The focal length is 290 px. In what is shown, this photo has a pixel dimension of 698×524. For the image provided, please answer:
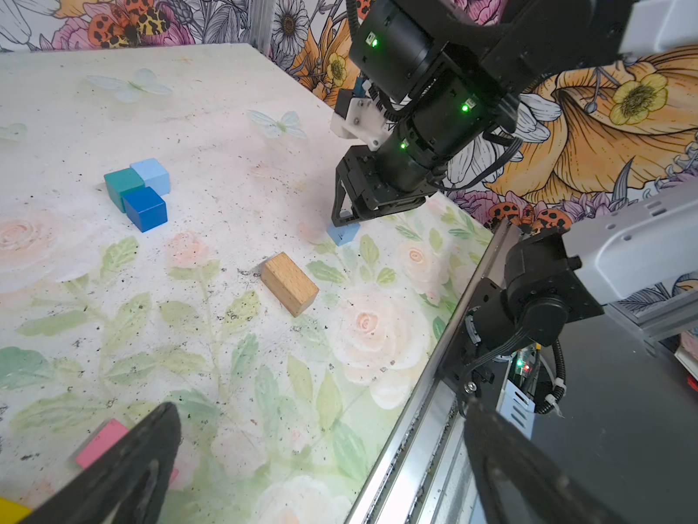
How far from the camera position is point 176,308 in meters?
0.279

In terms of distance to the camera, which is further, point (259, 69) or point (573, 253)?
point (259, 69)

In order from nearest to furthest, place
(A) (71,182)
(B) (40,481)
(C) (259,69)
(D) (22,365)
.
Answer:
(B) (40,481) < (D) (22,365) < (A) (71,182) < (C) (259,69)

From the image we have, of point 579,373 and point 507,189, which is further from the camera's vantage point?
point 507,189

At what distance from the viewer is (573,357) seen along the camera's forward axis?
1.505ft

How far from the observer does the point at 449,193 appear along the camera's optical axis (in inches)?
26.72

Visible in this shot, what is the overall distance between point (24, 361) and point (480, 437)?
1.042 feet

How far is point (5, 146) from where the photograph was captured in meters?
0.301

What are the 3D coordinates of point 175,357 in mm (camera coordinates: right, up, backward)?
(-158, -80, -256)

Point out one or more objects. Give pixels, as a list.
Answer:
- pink brick [101,442]

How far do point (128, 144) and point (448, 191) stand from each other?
0.605 metres

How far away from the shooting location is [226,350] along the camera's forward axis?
0.277m

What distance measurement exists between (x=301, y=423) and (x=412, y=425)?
0.383 ft

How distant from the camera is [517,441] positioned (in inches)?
3.12

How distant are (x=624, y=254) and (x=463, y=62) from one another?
7.97 inches

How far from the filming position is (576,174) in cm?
54.1

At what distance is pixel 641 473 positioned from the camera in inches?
15.14

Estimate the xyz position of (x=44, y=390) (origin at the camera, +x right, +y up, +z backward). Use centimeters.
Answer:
(-23.3, -9.2, -20.8)
